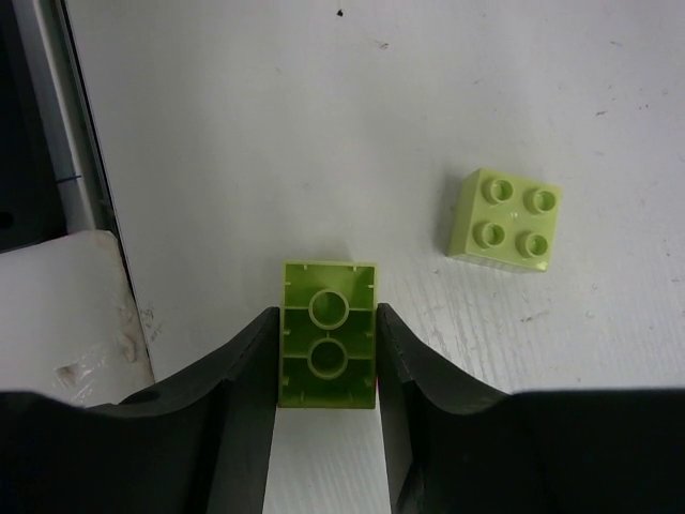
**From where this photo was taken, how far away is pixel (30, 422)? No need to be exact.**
3 cm

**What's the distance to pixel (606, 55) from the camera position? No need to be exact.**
18 cm

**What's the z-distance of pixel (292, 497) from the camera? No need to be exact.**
16 cm

